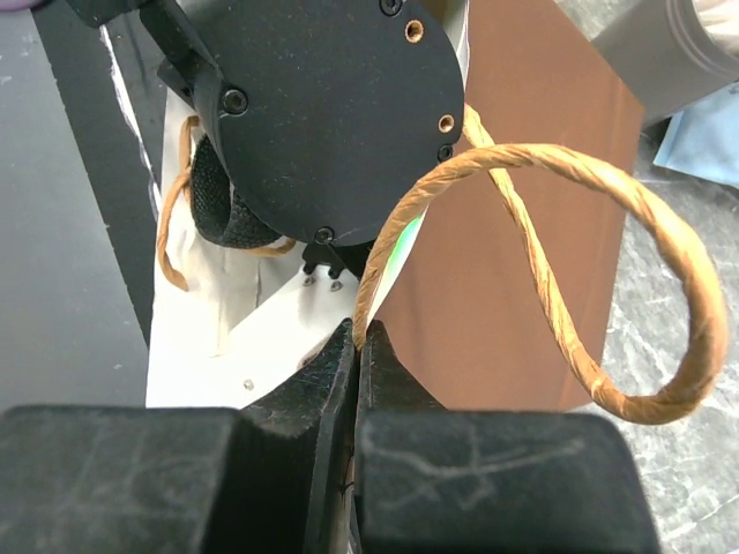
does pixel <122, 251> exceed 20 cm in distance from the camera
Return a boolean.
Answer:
True
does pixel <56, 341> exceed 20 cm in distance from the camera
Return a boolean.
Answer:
True
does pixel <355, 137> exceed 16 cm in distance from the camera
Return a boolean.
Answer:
False
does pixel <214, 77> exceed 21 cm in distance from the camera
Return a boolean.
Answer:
False
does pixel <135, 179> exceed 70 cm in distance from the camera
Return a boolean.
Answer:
False
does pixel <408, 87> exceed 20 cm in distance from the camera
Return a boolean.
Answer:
False
